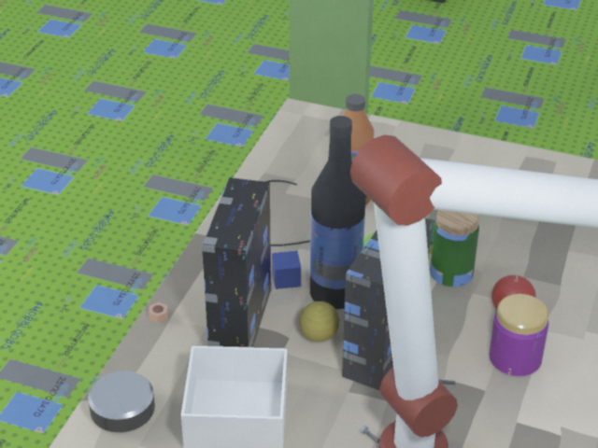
Question: At what distance from the camera does the bin located at x=234, y=394 appear?
Answer: About 1.59 m

Question: Is it point x=372, y=68 or the block located at x=286, y=270 that's farther from the camera?
Answer: Point x=372, y=68

Question: Please report the distance between the lens and the jar located at x=519, y=335.
Answer: About 1.57 m

